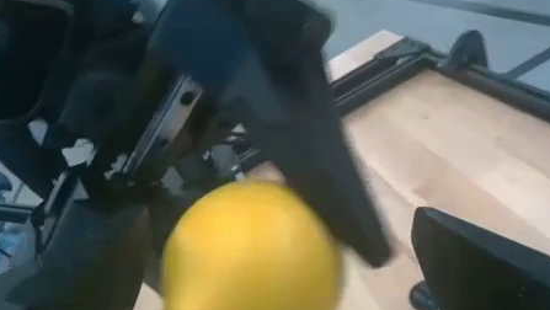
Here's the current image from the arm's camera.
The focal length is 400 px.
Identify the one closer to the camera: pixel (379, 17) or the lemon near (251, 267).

the lemon near (251, 267)

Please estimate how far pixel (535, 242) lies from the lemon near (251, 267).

0.325 meters

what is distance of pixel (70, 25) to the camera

0.118 meters

